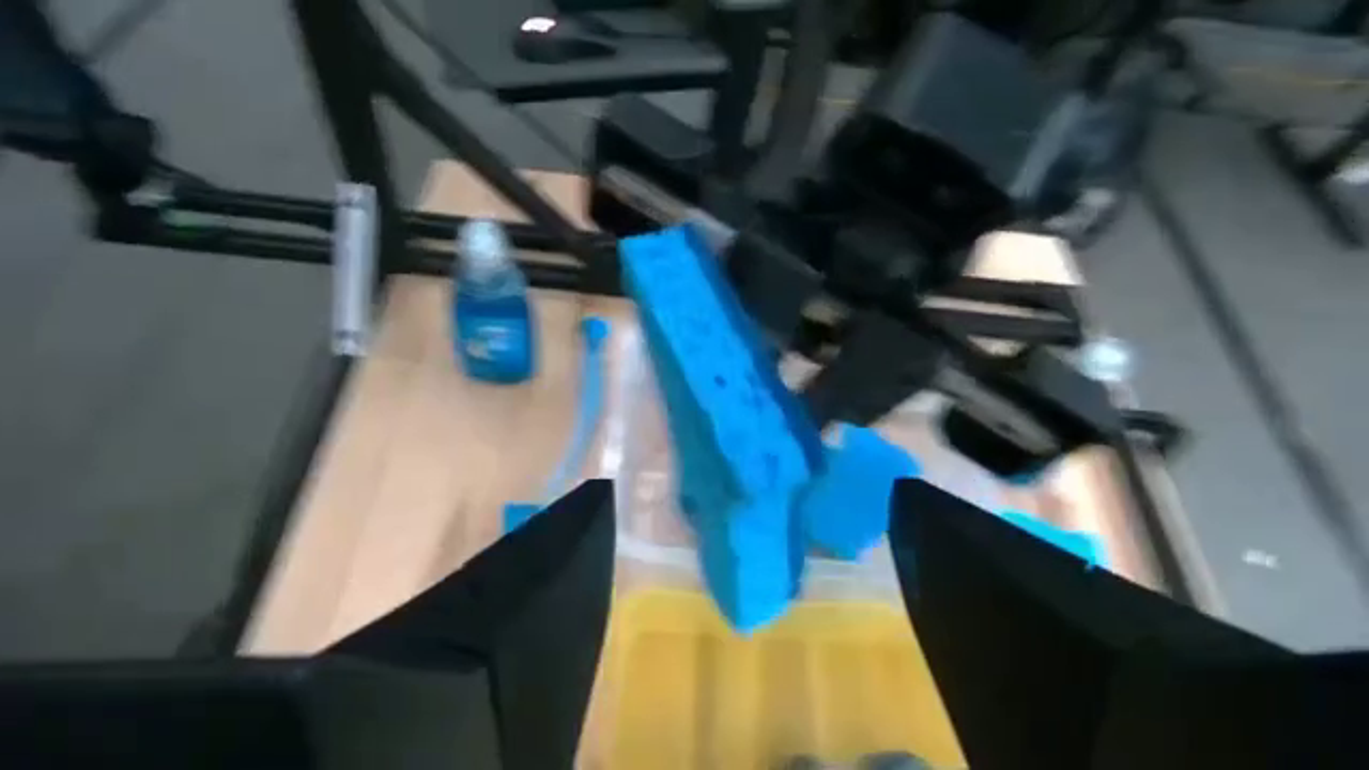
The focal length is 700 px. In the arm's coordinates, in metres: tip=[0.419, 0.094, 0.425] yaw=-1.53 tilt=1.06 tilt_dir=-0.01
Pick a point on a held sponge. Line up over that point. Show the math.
Held sponge: pixel (724, 445)
Spot straight below the gripper: (762, 511)
Gap right in the picture ≈ -0.007 m
Gap up in the picture ≈ 0.011 m
Picture right, in the arm's axes = (cos(yaw), sin(yaw)) = (cos(-1.53), sin(-1.53)) = (0.041, -0.999)
Picture up, in the arm's axes = (-sin(yaw), cos(yaw)) = (0.999, 0.041)
Move = gap right × picture right + gap up × picture up = -0.007 × (0.041, -0.999) + 0.011 × (0.999, 0.041) = (0.011, 0.007) m
Target = tip + move = (0.419, 0.094) + (0.011, 0.007) = (0.430, 0.101) m
Length of the move = √(0.011² + 0.007²) = 0.013 m
Lined up to begin with (within 0.02 m)? 0.013 < 0.02, so yes
